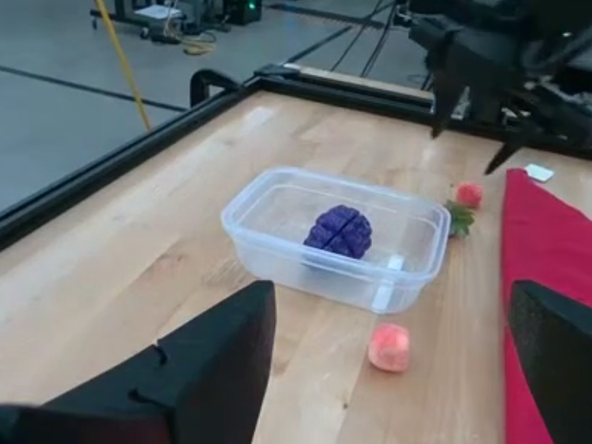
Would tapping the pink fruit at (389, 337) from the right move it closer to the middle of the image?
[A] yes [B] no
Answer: A
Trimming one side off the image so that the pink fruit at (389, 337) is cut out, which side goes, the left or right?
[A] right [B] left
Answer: A
